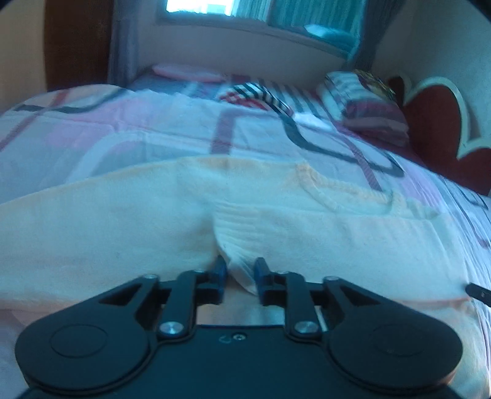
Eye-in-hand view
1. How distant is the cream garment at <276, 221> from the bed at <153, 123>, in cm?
~22 centimetres
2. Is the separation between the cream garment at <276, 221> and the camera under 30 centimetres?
yes
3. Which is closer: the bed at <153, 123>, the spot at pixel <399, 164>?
the bed at <153, 123>
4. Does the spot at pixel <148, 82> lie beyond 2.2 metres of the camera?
no
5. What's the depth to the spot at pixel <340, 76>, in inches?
~52 inches
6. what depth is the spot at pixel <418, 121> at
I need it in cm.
~115 centimetres
